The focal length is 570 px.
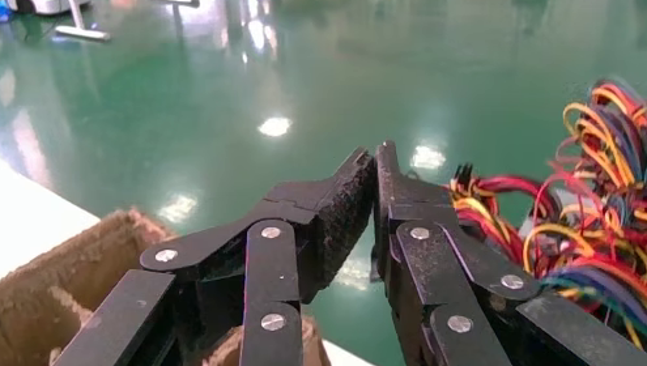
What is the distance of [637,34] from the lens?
360.6cm

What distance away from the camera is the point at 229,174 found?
2.469m

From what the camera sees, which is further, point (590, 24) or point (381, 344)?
point (590, 24)

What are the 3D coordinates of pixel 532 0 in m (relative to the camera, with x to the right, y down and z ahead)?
(1.557, -1.359, 4.155)

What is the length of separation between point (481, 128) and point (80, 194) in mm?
1823

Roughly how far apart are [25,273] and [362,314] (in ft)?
4.429

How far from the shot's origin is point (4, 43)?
3.928 m

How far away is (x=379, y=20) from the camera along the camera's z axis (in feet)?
12.994

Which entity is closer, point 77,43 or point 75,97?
point 75,97

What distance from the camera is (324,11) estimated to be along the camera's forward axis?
4.144 m

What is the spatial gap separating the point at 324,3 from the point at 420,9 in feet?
2.408

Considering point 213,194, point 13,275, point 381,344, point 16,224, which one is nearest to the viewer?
point 13,275

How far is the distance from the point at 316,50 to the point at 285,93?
2.053 ft

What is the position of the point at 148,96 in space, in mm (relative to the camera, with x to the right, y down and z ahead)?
(-972, -485, 3148)

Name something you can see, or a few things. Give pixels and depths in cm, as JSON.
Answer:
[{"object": "cardboard divider box", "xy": [18, 354], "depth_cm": 53.2}]

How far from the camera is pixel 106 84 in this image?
10.863 ft

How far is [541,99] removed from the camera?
2.887 m

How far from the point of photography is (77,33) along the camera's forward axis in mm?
4000
